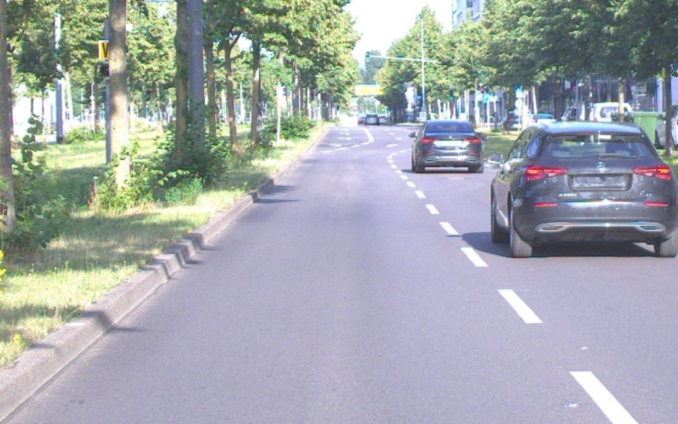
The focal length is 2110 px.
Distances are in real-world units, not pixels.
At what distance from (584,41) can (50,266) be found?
52.6 metres

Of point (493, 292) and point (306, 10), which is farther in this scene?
point (306, 10)

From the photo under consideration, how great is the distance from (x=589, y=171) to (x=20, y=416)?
11549 mm

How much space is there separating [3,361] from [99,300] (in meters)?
3.64

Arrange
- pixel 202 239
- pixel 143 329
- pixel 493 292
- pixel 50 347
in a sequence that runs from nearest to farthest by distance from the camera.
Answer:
pixel 50 347 < pixel 143 329 < pixel 493 292 < pixel 202 239

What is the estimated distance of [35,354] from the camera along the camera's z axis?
1194cm

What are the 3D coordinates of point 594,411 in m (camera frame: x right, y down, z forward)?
(1.31, 1.02, 10.89)

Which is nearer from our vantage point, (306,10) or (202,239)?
(202,239)

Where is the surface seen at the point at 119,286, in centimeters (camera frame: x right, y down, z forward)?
(-170, 57, 1640)

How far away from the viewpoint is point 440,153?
55.0m

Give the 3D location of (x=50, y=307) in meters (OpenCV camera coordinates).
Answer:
(-1.99, 0.65, 14.64)

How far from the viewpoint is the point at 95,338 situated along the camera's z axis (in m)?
13.3

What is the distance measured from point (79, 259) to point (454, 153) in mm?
36379

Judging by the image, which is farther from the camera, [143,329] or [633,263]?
[633,263]

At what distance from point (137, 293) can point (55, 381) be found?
4507 mm

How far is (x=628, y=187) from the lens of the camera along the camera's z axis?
2091 centimetres

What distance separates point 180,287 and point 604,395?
7.83m

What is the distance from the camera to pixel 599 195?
68.9 feet

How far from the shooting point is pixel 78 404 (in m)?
11.2

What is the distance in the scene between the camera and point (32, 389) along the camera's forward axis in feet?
35.8

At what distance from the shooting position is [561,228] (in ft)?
69.5

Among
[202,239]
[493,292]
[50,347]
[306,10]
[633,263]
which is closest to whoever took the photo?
[50,347]

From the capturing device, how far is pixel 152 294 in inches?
667
